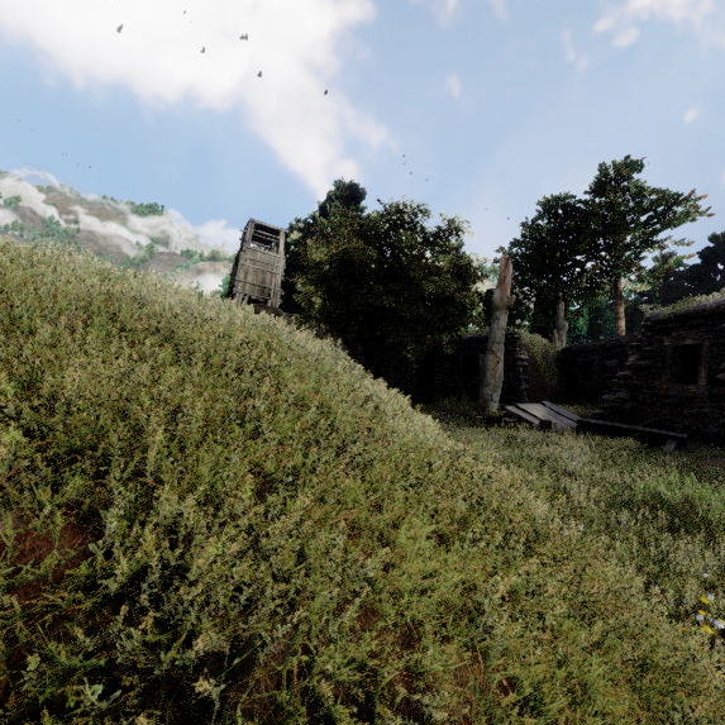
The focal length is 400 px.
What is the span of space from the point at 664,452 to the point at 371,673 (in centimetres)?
779

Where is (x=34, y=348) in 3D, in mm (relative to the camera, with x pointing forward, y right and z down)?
(1644, -1327, -60)

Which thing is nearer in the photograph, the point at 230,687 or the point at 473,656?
the point at 230,687

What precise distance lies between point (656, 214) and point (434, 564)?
30229 millimetres

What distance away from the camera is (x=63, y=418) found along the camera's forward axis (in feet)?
4.43

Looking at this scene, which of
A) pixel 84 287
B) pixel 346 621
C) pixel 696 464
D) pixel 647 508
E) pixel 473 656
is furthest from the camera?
pixel 696 464

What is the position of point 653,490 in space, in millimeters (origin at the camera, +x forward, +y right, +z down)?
(4560, 3239, 1413)

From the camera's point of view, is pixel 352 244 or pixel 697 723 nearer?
pixel 697 723

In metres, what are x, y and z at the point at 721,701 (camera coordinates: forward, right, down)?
(1.53, 1.31, 1.24)

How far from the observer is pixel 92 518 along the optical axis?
1227 mm

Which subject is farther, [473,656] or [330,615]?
[473,656]

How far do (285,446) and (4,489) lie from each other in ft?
2.89

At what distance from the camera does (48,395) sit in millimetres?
1375

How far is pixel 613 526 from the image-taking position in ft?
12.8

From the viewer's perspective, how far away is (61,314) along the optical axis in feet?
6.57

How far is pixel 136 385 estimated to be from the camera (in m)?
1.57

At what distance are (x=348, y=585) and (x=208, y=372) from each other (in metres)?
1.13

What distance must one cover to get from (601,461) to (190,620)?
21.7ft

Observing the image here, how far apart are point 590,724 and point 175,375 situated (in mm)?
1875

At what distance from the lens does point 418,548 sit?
1.47 m

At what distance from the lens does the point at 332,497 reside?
60.0 inches

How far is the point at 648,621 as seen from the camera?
5.90ft

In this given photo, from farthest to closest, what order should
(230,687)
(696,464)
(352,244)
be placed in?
(352,244), (696,464), (230,687)
